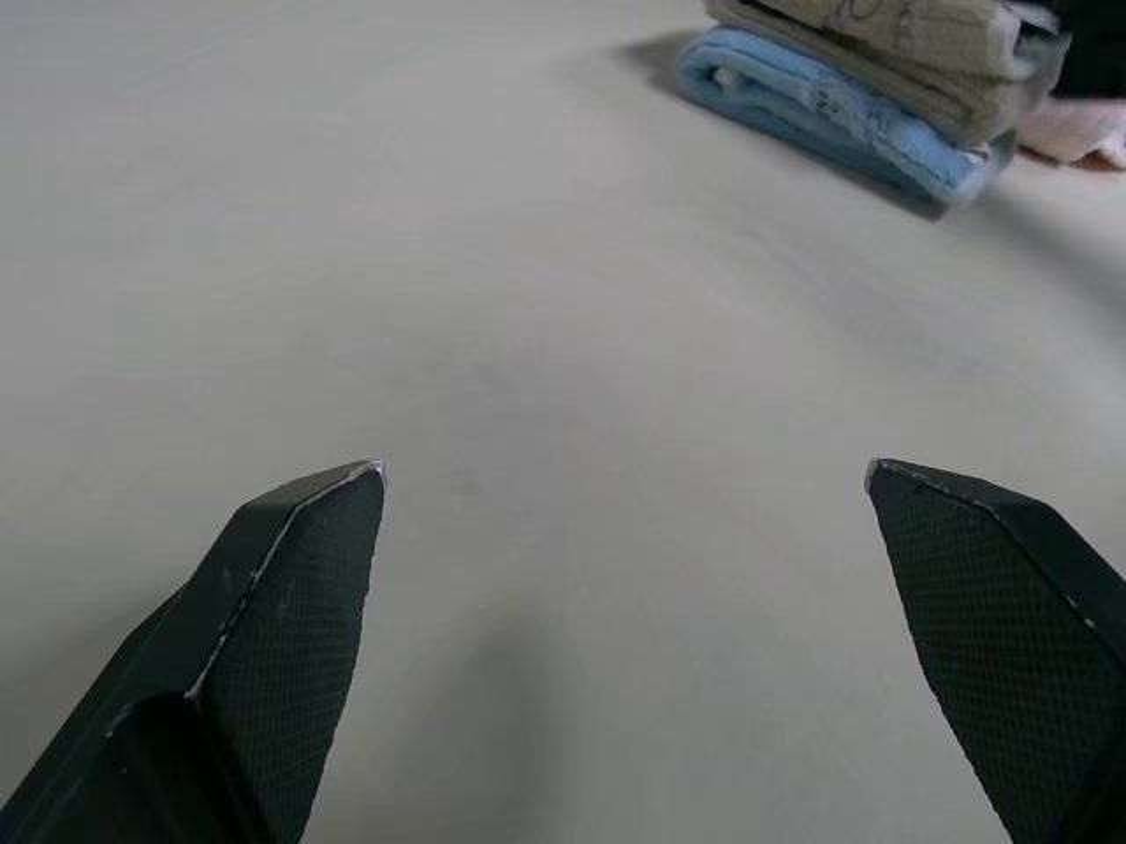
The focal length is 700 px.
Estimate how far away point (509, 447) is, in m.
0.16
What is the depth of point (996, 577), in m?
0.07
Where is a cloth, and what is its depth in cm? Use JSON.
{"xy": [741, 74], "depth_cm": 35.3}
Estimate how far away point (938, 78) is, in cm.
30.8
